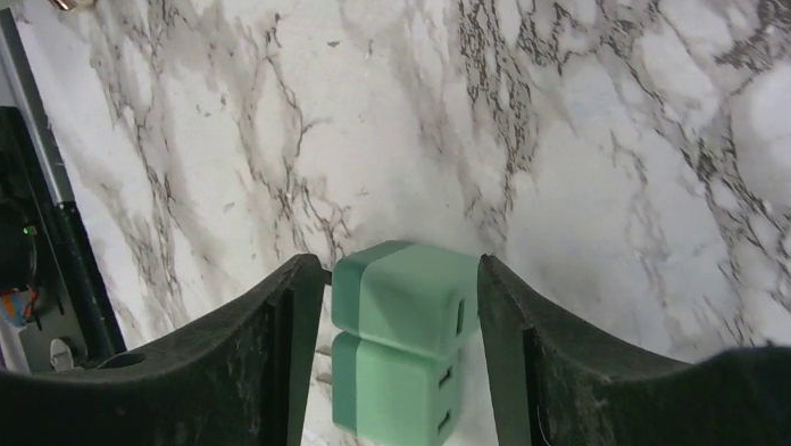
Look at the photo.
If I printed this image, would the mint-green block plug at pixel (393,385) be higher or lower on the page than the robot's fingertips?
lower
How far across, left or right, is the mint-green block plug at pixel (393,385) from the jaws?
left: 3 mm
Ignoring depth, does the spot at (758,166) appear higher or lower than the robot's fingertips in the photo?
higher
